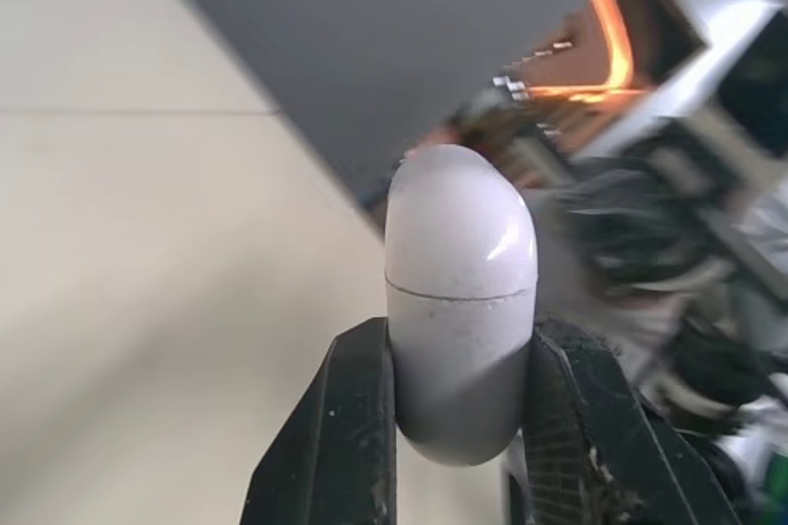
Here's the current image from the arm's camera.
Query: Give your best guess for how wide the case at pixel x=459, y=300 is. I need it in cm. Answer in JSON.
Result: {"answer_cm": 2.0}
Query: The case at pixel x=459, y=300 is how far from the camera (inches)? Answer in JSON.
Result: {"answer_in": 3.1}
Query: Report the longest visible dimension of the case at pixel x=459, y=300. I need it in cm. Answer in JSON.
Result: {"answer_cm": 4.4}
